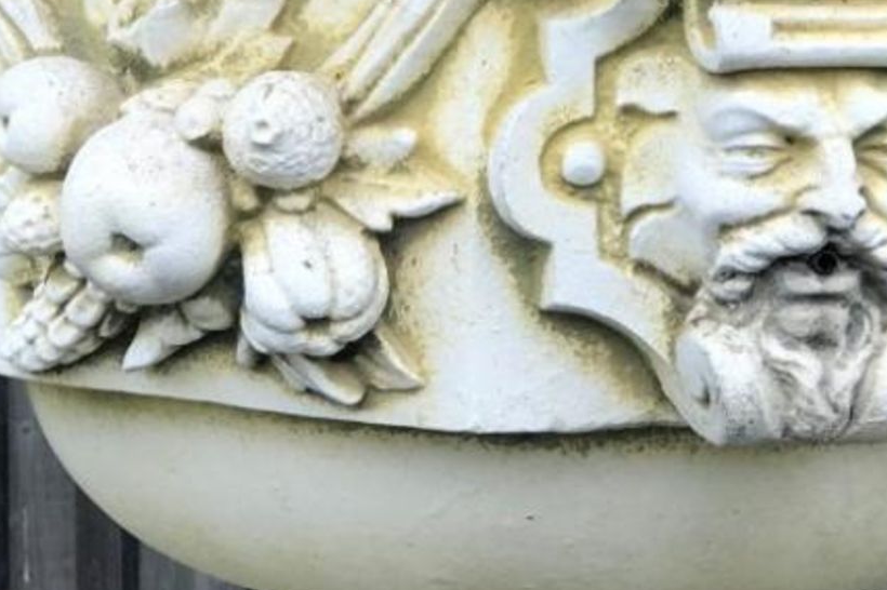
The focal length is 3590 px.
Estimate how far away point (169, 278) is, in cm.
124.8
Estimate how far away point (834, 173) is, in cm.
120.3
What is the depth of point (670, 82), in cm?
123.7
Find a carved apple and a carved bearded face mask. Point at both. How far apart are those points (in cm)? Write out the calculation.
Carved apple: pixel (145, 211), depth ~ 124.3 cm
Carved bearded face mask: pixel (786, 242), depth ~ 120.2 cm
Gap in the image plane ~ 22.0 cm
Depth gap = 124.3 - 120.2 = 4.1 cm
Distance = sqrt(gap in the image plane**2 + depth gap**2) = sqrt(22.0**2 + 4.1**2) = 22.4 cm
